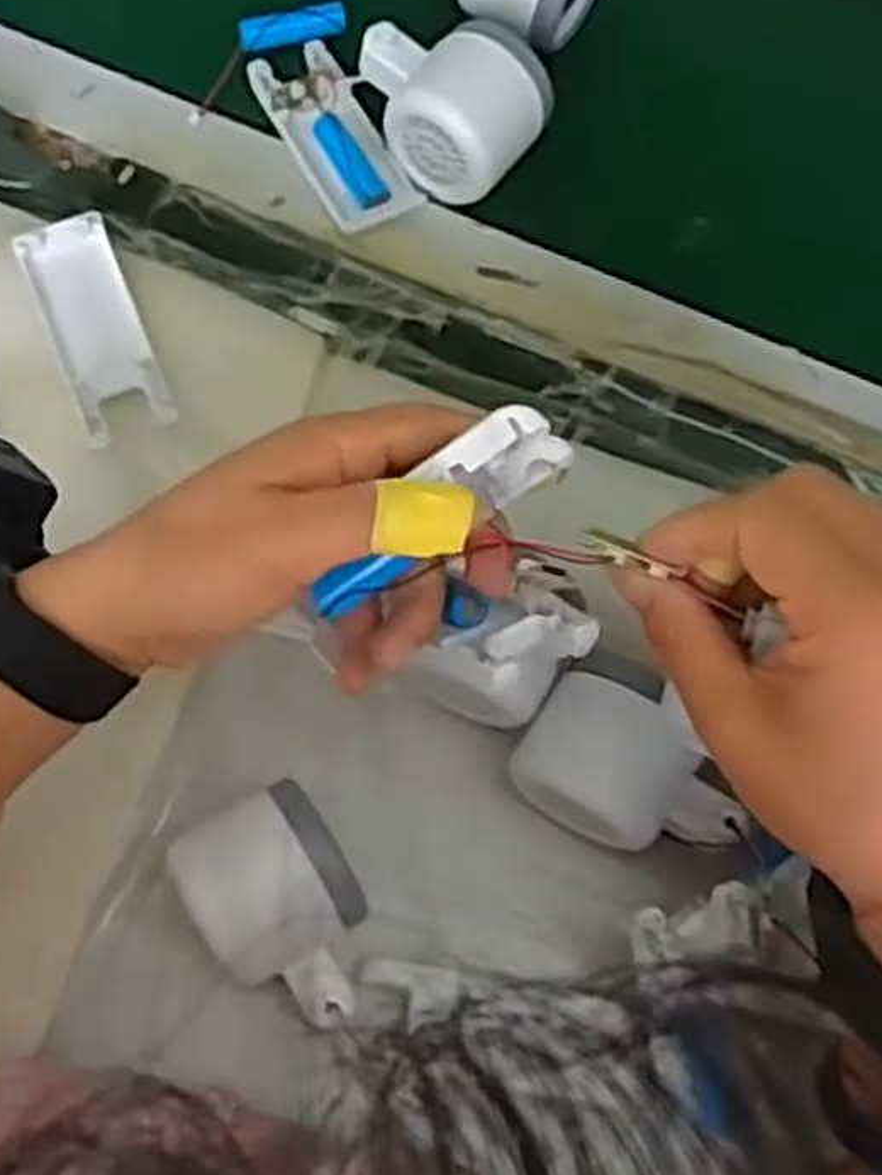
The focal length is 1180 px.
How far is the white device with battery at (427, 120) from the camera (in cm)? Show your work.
Opposite edges: (250, 90), (553, 92)
True size ~ 13.6 cm
Size in pixels = sqrt((553 - 250)**2 + (92 - 90)**2) = 303 px
Distance from the camera = focal length * true size / size in pixels = 1180 * 13.6 / 303 = 53.0 cm
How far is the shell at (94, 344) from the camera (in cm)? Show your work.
Opposite edges: (22, 234), (106, 444)
True size ~ 9.6 cm
Size in pixels = sqrt((106 - 22)**2 + (444 - 234)**2) = 226 px
Distance from the camera = focal length * true size / size in pixels = 1180 * 9.6 / 226 = 50.1 cm
